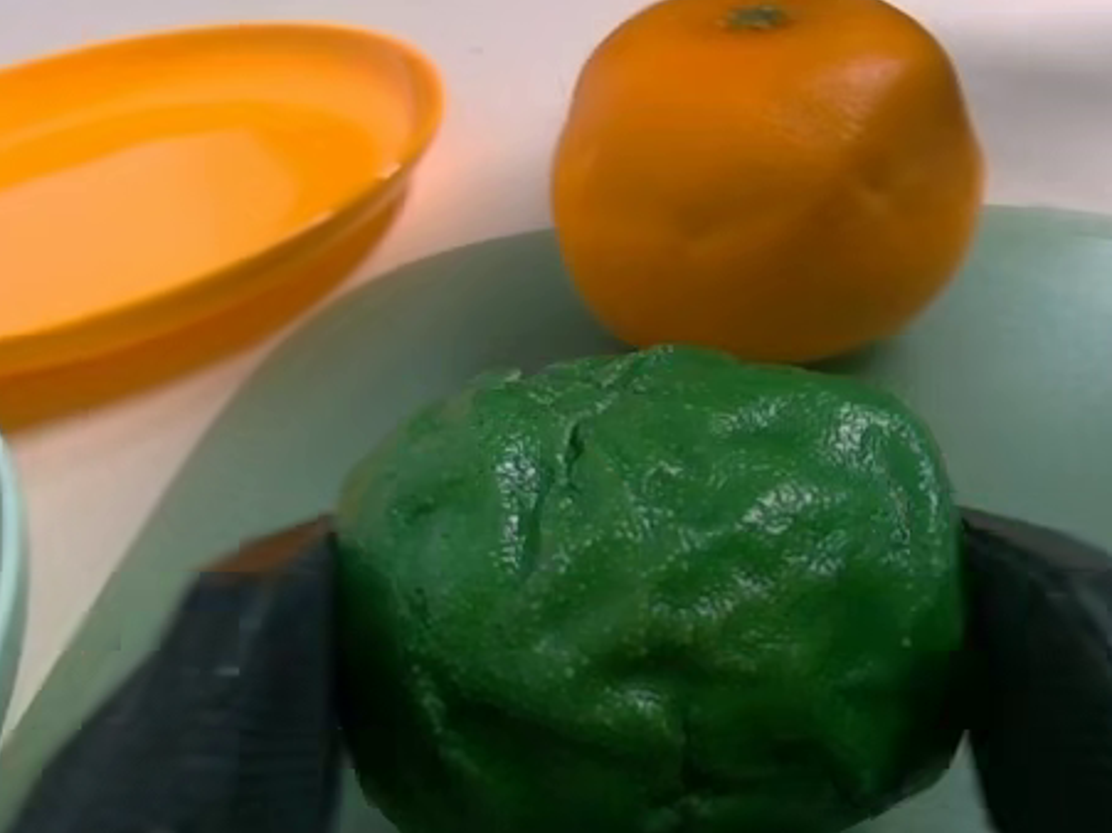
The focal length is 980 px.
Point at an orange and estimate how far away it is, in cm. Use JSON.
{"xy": [770, 158], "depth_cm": 14.2}
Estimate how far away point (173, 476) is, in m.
0.176
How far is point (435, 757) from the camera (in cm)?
8.2
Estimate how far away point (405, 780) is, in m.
0.086
